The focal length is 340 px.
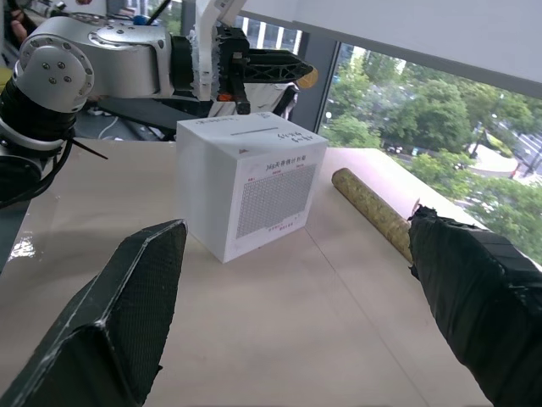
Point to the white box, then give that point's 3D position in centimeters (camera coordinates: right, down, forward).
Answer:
(250,181), at (-1.9, -2.5, 38.0)

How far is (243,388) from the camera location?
0.936 feet

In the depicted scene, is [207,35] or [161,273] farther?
[207,35]

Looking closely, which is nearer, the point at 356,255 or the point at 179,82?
the point at 179,82

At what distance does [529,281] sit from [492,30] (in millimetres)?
656

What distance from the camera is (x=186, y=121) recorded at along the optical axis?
424 millimetres

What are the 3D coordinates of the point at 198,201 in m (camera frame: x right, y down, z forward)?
(-0.085, -0.004, 0.414)

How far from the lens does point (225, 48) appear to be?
29.0cm

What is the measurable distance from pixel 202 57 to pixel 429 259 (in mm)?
261

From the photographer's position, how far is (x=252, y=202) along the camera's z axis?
1.305 feet

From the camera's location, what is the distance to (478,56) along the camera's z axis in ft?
1.868

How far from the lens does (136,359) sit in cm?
6.7

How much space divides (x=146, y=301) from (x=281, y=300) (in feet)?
1.057

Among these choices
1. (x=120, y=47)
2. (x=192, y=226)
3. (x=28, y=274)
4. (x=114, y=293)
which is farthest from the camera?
(x=192, y=226)

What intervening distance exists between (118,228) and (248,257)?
0.173 meters

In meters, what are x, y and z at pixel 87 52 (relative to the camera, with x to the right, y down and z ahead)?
(-0.139, -0.118, 0.256)

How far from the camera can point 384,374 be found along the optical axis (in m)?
0.322

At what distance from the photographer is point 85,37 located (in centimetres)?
25.7
